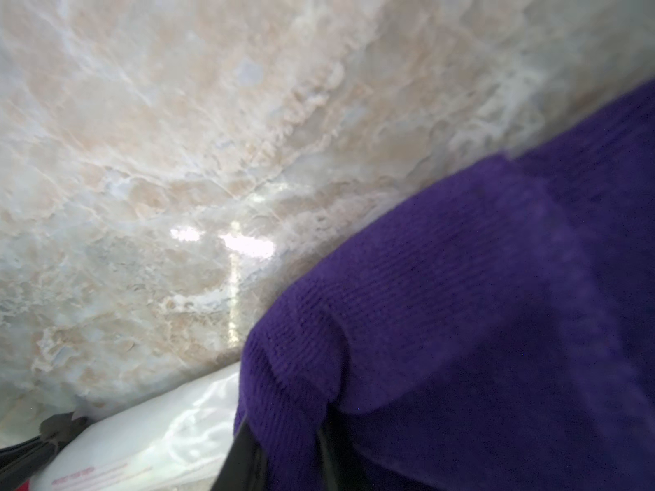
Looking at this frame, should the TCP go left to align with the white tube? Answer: yes
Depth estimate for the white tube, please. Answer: about 0.112 meters
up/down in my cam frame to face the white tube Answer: down
